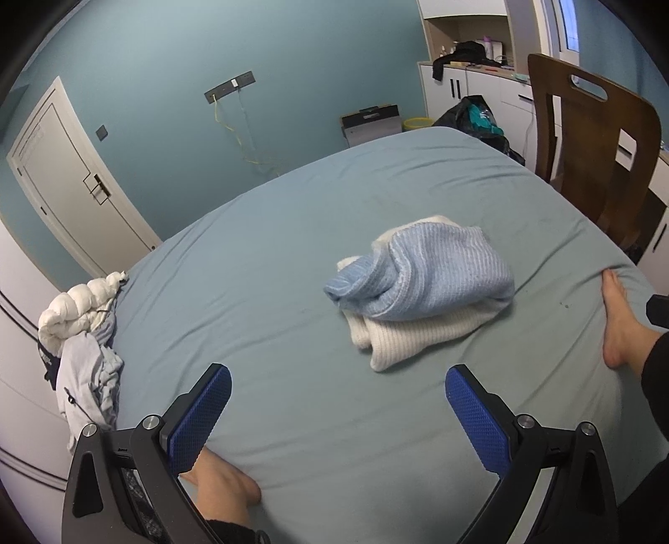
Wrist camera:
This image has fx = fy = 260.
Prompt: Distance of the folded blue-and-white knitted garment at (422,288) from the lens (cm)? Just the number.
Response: 33.6

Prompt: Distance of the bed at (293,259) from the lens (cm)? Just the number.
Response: 63.2

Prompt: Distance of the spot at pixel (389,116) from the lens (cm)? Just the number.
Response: 155.6

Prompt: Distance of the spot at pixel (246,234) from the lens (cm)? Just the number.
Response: 76.3

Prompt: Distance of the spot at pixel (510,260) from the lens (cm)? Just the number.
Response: 46.1

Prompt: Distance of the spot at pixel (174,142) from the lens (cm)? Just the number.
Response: 131.9

